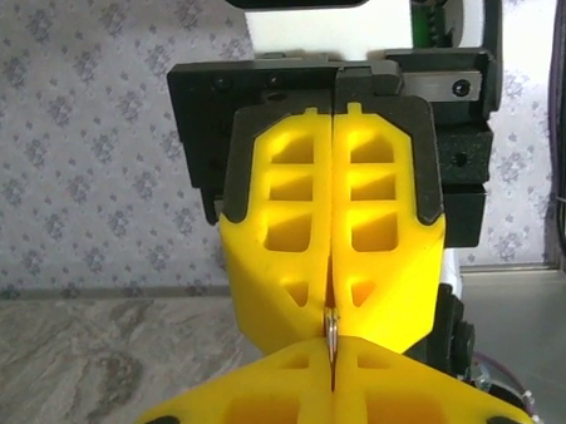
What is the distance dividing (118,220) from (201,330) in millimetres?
270

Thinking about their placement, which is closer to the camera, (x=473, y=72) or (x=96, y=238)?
(x=473, y=72)

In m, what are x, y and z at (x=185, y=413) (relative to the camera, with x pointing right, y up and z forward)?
(-0.013, -0.027, 0.068)

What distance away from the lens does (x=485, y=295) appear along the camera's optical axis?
695 millimetres

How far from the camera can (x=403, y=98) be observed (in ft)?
0.420

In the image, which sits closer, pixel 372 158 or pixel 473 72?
pixel 372 158

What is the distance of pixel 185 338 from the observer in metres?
0.687

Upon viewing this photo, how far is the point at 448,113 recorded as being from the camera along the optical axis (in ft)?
0.509

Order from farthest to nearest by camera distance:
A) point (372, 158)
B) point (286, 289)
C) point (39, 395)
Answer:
point (39, 395) → point (372, 158) → point (286, 289)

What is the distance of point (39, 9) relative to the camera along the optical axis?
2.448 ft

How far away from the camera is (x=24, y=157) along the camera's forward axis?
0.837 meters

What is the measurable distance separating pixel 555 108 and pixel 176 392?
616mm

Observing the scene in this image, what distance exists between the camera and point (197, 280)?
87.0cm

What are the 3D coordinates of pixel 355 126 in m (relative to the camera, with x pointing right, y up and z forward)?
(0.019, 0.022, 0.124)

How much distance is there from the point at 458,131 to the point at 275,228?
7.7 centimetres

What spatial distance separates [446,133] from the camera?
6.02 inches

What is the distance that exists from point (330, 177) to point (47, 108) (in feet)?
2.626

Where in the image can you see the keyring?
(330,323)
